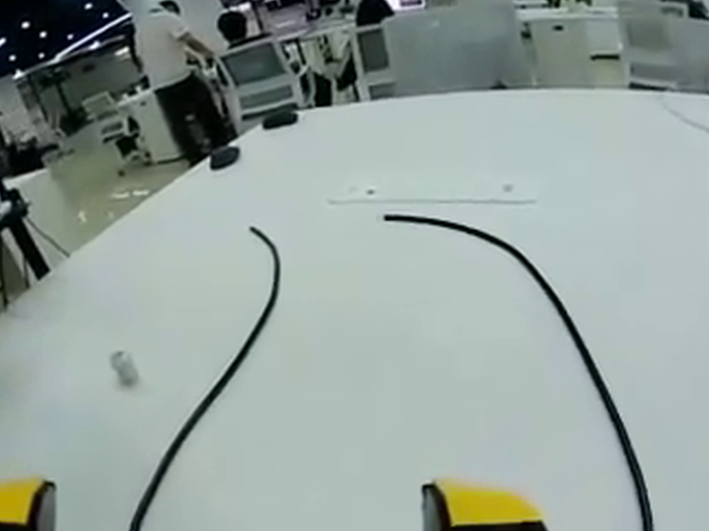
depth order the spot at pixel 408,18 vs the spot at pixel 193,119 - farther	The spot at pixel 193,119
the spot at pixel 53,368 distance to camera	43.9 cm
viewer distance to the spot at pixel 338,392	35.2 cm
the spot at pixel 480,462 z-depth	27.2 cm
